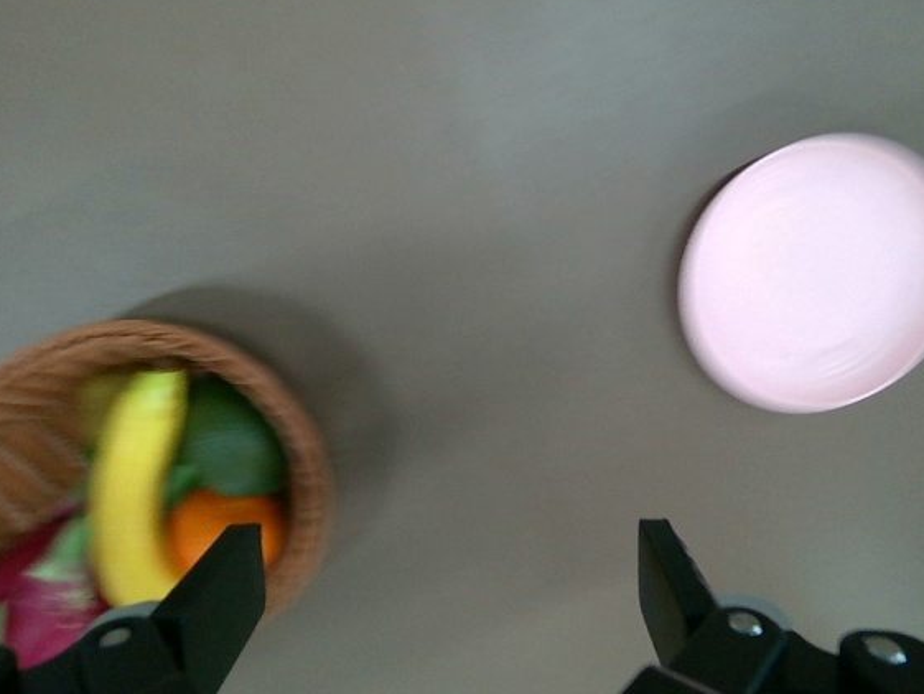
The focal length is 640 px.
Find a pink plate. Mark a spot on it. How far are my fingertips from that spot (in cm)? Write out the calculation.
Where the fingertips would meet: at (451, 533), depth ≈ 16.4 cm
Pink plate: at (824, 269), depth ≈ 46.4 cm
Forward = object depth - fingertip depth = 46.4 - 16.4 = 30.0 cm
Right of the fingertips ≈ 25.3 cm
Down from the fingertips ≈ -8.3 cm
Distance = √(forward² + right² + down²) = √(30.0² + 25.3² + (-8.3)²) = 40.1 cm
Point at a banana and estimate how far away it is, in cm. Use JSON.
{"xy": [139, 439], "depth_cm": 40.1}
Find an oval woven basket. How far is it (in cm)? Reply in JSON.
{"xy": [22, 434], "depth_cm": 47.1}
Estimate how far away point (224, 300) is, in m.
0.470
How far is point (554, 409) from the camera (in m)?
0.492
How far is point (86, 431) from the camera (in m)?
0.429
